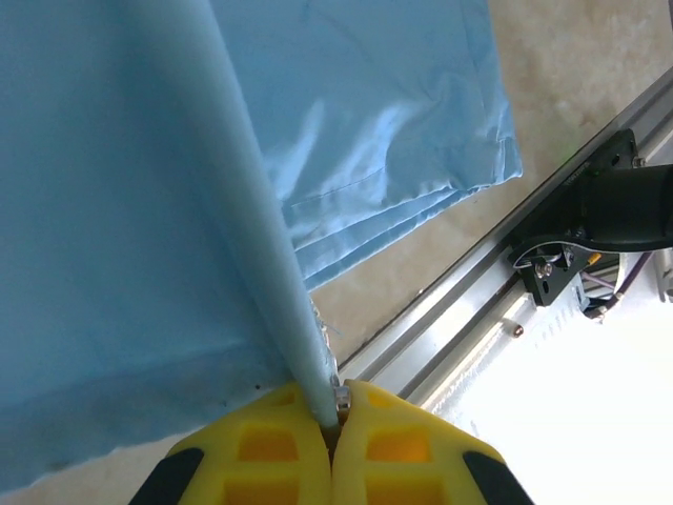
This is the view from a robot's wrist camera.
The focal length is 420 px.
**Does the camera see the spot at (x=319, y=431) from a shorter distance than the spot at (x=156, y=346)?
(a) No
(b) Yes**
b

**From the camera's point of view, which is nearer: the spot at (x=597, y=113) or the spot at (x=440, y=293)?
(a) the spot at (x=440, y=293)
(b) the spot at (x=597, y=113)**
a

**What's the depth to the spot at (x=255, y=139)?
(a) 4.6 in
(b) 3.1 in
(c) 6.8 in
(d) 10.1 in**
c

